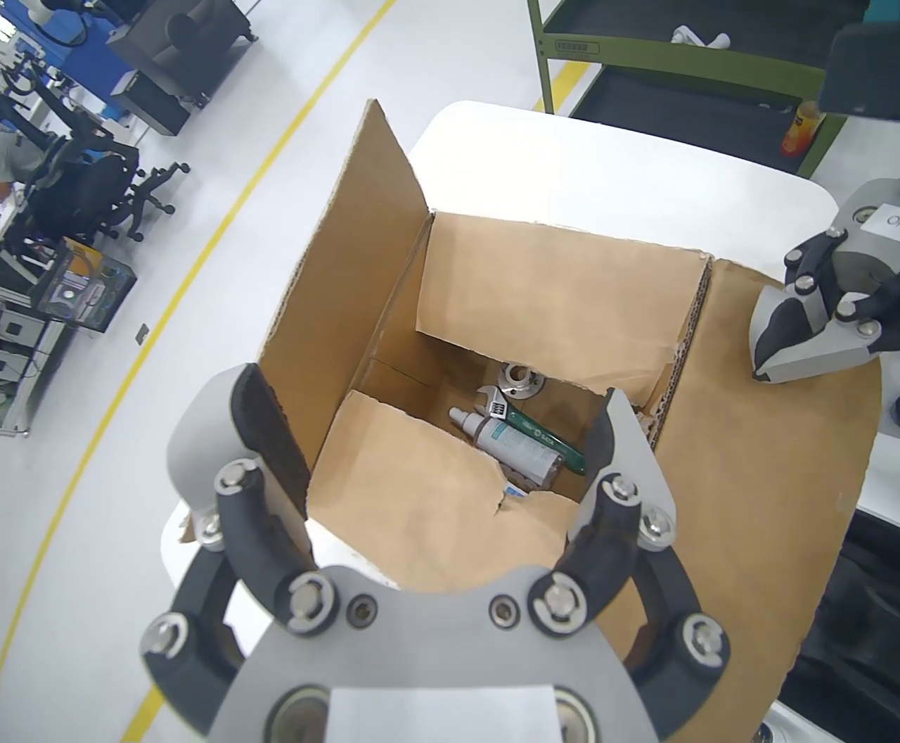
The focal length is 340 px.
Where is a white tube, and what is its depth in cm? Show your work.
Location: (509, 449)
Edges: (453, 408), (555, 474)
Size in pixels = √((555 − 453)² + (474 − 408)²) = 121 px
Actual size ≈ 13.7 cm
Depth = focal length × actual size ÷ size in pixels = 340 × 13.7 ÷ 121 = 38.5 cm
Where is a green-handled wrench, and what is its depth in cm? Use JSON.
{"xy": [545, 433], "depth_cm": 37.3}
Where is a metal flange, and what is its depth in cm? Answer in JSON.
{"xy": [521, 379], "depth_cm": 39.8}
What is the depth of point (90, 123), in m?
1.82
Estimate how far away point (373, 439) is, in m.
0.28
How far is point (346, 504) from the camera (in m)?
0.28
